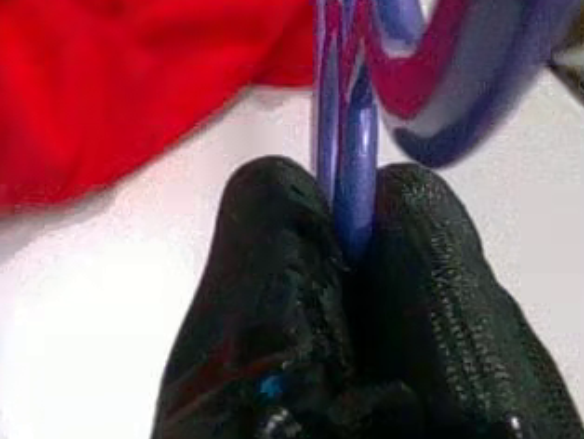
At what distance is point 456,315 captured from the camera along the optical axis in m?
0.066

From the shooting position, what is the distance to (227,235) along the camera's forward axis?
0.252ft

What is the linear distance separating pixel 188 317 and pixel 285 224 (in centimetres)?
1.3

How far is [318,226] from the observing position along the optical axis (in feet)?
0.256

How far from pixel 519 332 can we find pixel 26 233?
9.77 inches

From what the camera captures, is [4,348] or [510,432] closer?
[510,432]

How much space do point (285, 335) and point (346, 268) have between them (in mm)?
18

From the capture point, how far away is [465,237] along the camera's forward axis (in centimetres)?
7.7

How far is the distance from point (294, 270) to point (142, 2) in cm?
30.1

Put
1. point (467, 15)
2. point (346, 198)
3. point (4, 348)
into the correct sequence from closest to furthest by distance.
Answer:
point (467, 15)
point (346, 198)
point (4, 348)

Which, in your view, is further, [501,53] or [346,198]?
[346,198]

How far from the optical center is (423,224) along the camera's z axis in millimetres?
76

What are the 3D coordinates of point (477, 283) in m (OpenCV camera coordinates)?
(0.017, 0.006, 0.070)

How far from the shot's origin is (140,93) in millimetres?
329

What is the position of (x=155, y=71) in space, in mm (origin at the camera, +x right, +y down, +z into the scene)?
(-63, -68, 342)

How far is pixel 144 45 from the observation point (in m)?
0.339

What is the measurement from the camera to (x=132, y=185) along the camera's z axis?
1.080 ft

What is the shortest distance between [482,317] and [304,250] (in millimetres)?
17

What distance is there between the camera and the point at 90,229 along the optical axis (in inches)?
11.81

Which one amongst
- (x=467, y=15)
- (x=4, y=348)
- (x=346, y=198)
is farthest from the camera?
(x=4, y=348)

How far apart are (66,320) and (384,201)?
0.682 feet

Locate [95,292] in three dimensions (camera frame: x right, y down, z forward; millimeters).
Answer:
(-72, 27, 279)
